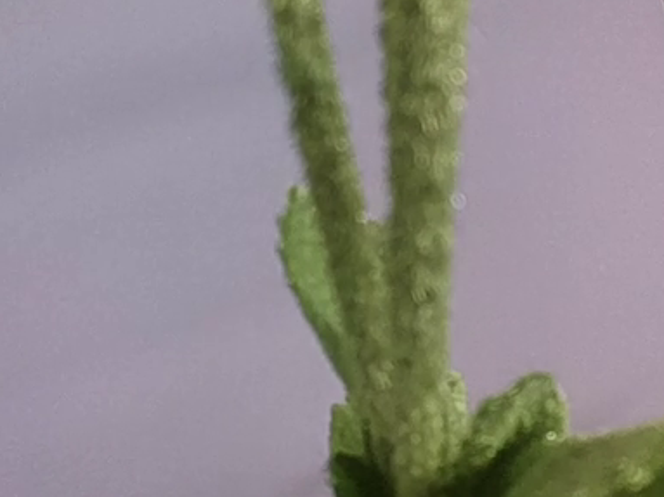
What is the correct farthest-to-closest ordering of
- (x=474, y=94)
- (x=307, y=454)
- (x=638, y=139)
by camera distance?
(x=638, y=139)
(x=474, y=94)
(x=307, y=454)

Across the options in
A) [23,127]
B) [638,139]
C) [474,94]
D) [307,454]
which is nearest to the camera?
[23,127]

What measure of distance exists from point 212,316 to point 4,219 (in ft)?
0.637

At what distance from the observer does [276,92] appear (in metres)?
0.500

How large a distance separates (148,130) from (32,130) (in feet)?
0.334

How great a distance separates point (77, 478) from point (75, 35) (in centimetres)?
37.2

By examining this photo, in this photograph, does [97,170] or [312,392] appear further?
[312,392]

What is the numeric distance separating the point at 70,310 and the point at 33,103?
0.173m

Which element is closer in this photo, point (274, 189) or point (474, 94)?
point (274, 189)

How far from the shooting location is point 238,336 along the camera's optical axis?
48.8 centimetres

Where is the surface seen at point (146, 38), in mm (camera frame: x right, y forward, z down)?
(-165, 469, -177)

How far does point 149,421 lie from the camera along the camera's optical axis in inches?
18.27

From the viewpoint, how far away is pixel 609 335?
591 millimetres

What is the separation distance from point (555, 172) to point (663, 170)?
0.558ft

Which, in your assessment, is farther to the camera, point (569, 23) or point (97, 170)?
point (569, 23)

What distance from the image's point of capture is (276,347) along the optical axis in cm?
49.5

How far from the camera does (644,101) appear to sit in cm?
61.4

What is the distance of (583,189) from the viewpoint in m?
0.585

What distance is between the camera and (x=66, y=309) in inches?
17.66

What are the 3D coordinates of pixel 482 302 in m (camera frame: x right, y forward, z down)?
(0.145, 0.549, 0.053)

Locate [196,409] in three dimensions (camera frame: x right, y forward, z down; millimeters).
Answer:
(-116, 476, 135)

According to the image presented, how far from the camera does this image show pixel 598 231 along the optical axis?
0.589 meters

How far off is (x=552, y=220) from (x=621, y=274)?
0.376ft
